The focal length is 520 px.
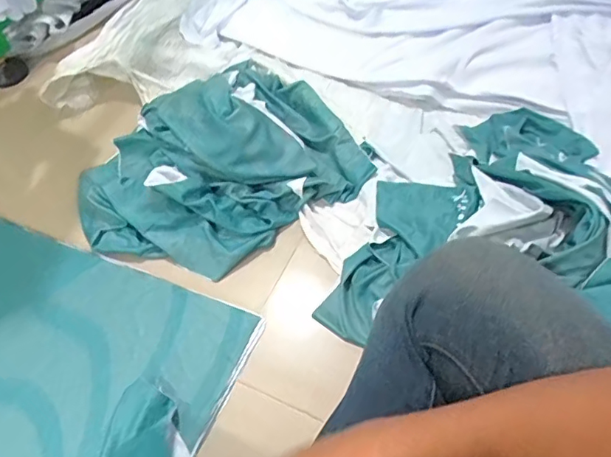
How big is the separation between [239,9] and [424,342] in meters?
0.878

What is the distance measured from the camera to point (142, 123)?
0.854 meters

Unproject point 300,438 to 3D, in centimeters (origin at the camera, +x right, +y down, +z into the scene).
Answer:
(-0.6, 25.0, 62.1)

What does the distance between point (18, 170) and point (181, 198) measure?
761 mm

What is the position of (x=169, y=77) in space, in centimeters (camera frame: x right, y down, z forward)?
(-25.7, -28.6, 98.8)

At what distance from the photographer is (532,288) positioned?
44.7 centimetres

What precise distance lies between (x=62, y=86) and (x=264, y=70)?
37.9 cm

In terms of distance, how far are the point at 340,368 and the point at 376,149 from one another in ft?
1.187

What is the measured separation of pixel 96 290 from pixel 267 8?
0.648m

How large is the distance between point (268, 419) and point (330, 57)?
70.2 cm

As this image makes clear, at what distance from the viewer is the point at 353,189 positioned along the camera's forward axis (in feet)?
2.646

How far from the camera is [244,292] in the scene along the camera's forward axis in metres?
0.723

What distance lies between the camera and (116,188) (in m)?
0.782

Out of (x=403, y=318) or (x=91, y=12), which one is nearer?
(x=403, y=318)

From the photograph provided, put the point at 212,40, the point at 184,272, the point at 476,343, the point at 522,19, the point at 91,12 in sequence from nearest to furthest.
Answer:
the point at 476,343 → the point at 184,272 → the point at 522,19 → the point at 212,40 → the point at 91,12

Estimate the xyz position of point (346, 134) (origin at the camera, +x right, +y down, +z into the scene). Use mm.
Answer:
(67, -153, 853)

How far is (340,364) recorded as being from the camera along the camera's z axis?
65.5 cm

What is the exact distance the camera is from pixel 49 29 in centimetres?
102.5

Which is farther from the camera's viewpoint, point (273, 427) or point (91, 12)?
point (91, 12)

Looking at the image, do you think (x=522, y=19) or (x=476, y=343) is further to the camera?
(x=522, y=19)

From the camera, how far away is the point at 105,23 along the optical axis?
1.133 m

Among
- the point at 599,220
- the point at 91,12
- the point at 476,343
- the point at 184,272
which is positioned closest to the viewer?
the point at 476,343

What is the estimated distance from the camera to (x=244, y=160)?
2.558ft
